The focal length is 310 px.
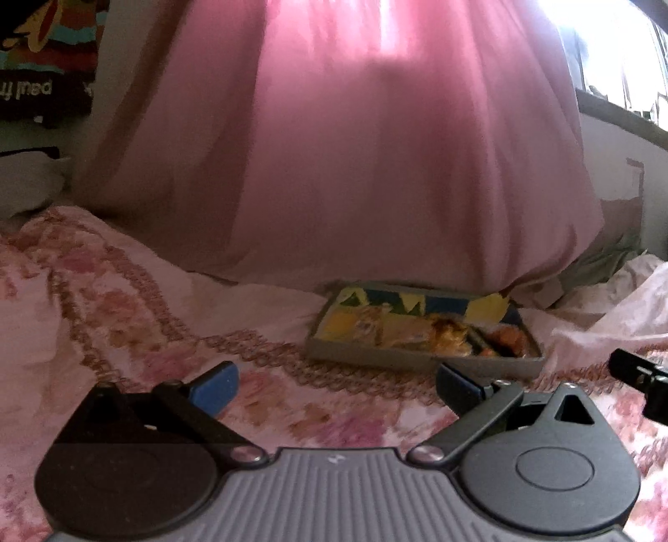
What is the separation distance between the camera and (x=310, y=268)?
742 mm

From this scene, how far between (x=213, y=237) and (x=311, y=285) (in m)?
0.33

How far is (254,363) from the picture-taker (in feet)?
1.41

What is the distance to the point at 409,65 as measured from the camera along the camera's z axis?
0.58 meters

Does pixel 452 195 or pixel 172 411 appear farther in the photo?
pixel 452 195

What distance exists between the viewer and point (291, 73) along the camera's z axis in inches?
22.89

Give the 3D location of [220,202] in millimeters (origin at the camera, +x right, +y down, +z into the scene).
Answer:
(-311, -229, 756)

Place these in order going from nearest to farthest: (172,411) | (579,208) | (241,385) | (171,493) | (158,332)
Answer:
(171,493)
(172,411)
(241,385)
(158,332)
(579,208)

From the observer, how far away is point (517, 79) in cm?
48.9

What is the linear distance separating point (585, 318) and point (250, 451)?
0.67 metres

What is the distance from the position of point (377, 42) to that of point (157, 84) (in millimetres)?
567

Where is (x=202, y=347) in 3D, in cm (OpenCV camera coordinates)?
(-21.2, 9.1, 44.8)

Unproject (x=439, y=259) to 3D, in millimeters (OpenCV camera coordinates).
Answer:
(225, -65, 662)

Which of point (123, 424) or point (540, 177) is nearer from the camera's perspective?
point (123, 424)

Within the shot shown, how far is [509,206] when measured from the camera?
55.8 centimetres

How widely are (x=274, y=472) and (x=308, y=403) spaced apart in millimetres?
346

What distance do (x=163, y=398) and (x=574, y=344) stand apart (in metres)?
0.52

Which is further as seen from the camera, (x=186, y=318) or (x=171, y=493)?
(x=186, y=318)

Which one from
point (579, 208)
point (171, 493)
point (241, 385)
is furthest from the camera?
point (579, 208)

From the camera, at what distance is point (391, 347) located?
1.370 feet

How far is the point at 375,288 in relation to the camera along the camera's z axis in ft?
2.14

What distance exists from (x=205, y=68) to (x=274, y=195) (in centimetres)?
41.3

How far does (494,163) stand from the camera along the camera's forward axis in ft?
1.72
